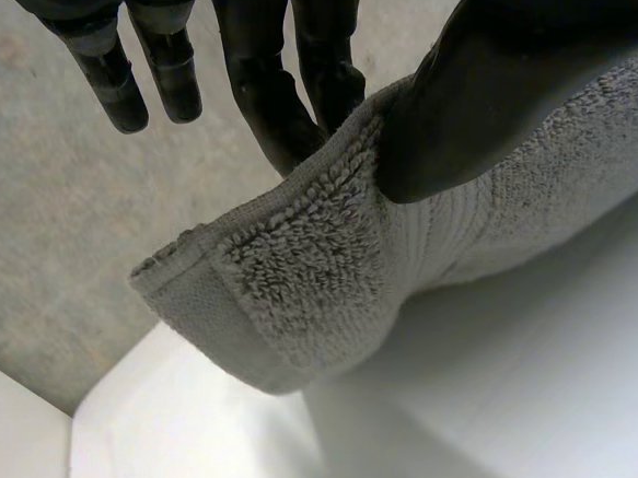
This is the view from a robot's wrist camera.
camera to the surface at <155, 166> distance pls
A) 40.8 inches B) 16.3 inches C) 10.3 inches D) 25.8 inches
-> D)
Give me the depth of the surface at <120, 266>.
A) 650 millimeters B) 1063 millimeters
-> A)
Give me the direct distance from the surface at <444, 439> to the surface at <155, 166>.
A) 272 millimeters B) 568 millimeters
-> B)
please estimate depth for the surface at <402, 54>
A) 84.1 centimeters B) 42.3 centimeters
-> A)
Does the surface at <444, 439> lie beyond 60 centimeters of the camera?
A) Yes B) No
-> B)
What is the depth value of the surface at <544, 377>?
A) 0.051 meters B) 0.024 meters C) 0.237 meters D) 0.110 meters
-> C)
